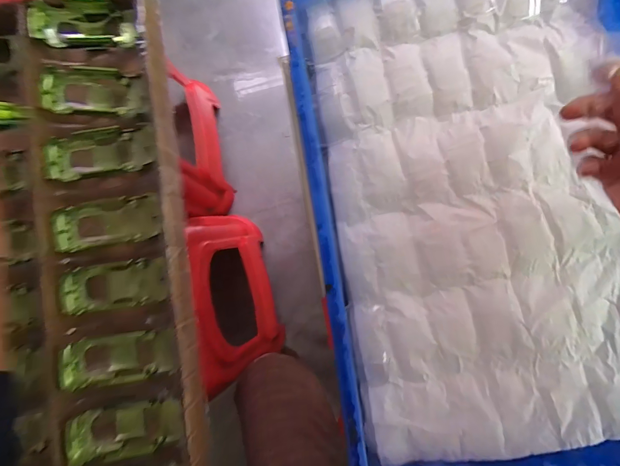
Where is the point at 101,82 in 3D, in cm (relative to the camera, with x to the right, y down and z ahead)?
(-26.6, -19.2, 43.9)

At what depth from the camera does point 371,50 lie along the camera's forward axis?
366 millimetres

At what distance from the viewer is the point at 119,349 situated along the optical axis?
0.413 meters

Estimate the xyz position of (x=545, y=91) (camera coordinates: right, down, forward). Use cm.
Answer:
(23.7, -14.2, 34.6)

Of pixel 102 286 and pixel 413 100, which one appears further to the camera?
pixel 102 286

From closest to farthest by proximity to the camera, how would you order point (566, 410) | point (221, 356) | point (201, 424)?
point (566, 410)
point (201, 424)
point (221, 356)

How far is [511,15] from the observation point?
1.172ft

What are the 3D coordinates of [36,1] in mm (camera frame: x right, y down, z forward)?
(-336, -284, 422)

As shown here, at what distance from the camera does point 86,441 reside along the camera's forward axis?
0.396m

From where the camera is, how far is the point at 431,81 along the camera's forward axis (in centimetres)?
35.7

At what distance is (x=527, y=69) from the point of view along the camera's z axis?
1.130 ft

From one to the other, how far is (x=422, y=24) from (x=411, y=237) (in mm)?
226

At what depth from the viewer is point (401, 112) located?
356 millimetres

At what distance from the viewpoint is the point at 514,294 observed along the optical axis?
0.333m

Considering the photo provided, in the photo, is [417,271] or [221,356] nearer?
[417,271]

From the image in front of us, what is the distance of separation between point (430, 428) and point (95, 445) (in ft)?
1.235

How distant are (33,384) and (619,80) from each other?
2.124ft

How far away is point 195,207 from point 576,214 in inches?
29.45

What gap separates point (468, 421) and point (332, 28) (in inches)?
16.58

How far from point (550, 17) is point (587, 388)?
0.371 metres

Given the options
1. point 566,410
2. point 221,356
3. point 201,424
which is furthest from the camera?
point 221,356

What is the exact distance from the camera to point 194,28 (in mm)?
938
